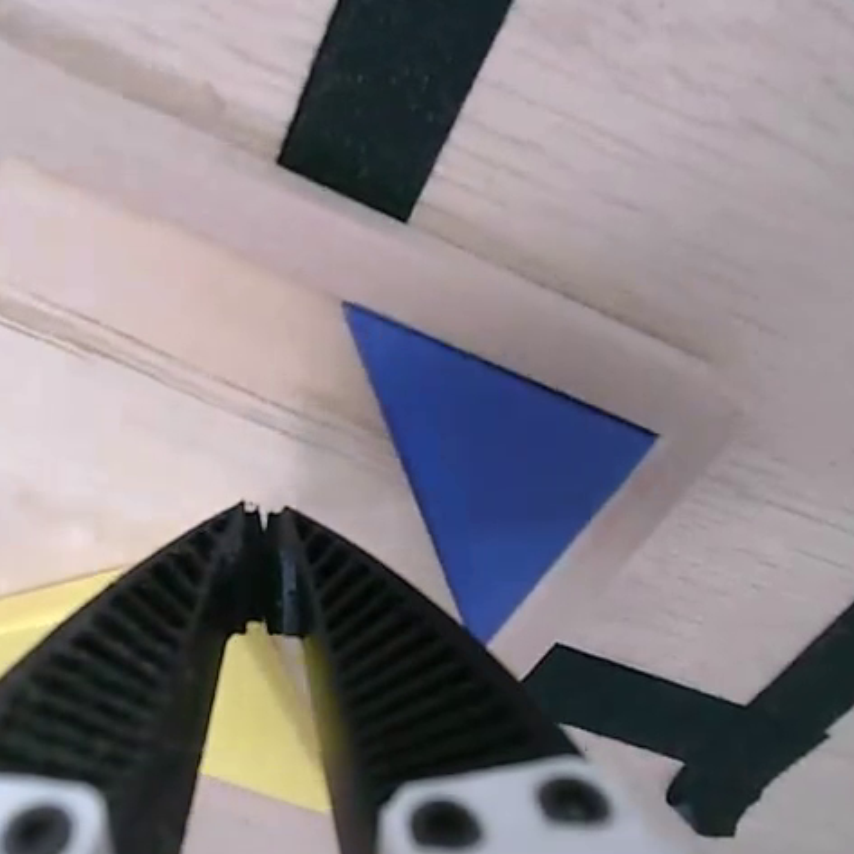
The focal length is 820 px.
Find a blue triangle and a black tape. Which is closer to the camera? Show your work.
Blue triangle: at (511, 461), depth ≈ 12.5 cm
Black tape: at (399, 62), depth ≈ 10.0 cm
Compare the depths: 10.0 < 12.5
Closer: black tape
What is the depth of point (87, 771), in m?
0.08
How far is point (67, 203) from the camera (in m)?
0.11
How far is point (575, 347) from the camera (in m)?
0.11
